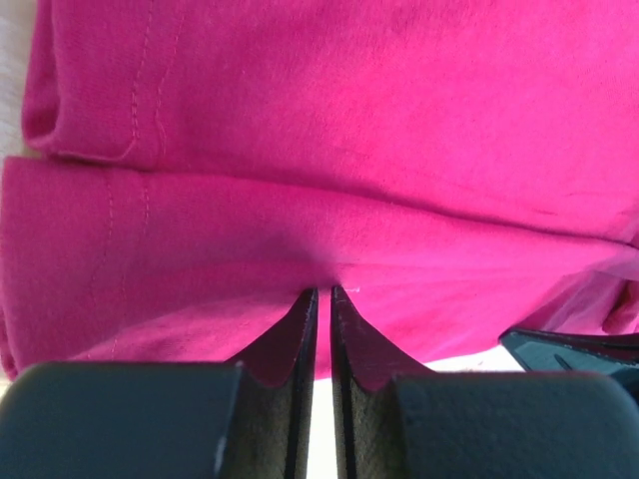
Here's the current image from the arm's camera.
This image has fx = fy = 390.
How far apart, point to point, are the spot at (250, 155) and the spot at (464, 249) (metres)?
About 0.105 metres, straight-line.
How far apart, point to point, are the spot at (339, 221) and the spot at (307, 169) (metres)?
About 0.022 metres, straight-line.
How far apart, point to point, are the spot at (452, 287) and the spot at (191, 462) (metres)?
About 0.189 metres, straight-line.
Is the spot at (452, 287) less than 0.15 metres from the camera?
no
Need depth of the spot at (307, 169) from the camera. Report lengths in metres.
0.130 metres or so.
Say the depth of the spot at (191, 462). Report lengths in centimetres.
Looks like 2.9 centimetres.
